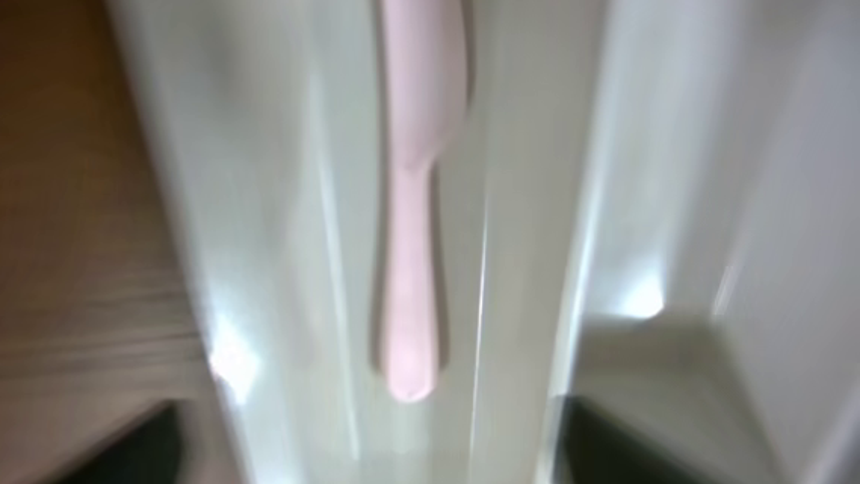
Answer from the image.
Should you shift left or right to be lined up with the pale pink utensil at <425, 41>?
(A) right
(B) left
A
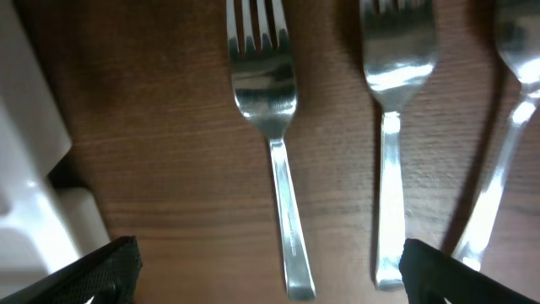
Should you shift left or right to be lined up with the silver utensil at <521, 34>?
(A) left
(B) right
B
